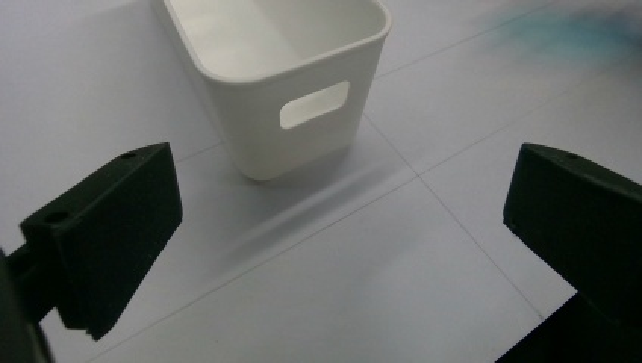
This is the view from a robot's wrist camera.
Query: how far away is the surface at [420, 336] from the camera in this shot
Result: 17.4 cm
Query: which one closer to camera, the surface at [479, 68] or the white bin near [292, 83]?
Result: the white bin near [292, 83]
Query: I'd like the distance from the camera to the surface at [224, 300].
Result: 18.0 cm
